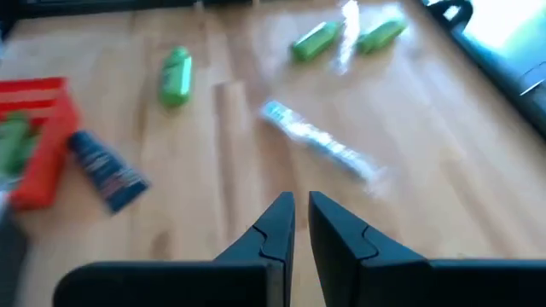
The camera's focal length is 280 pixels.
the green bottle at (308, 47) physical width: 36 millimeters
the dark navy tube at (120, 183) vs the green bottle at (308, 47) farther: The green bottle
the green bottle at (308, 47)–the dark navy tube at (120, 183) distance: 315 millimeters
